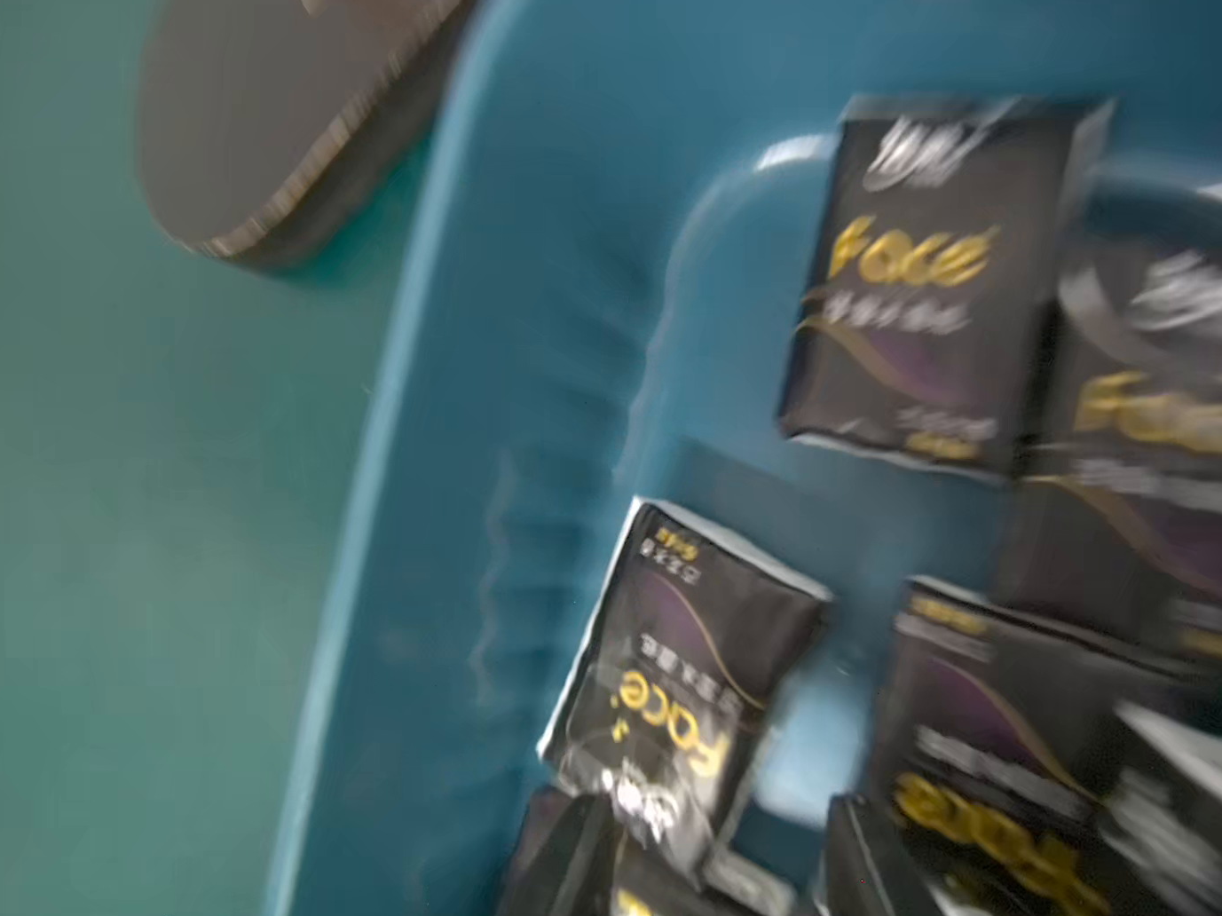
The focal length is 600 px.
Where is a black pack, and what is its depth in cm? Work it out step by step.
Position in the image: (955, 203)
Endpoints: (820, 239), (1050, 294)
Span in pixels = sqrt((1050 - 820)**2 + (294 - 239)**2) = 236 px
True span ~ 4.3 cm
Depth = focal length * true span / span in pixels = 600 * 4.3 / 236 = 10.9 cm
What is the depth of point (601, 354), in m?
0.144
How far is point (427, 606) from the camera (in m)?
0.117
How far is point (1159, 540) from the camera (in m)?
0.098
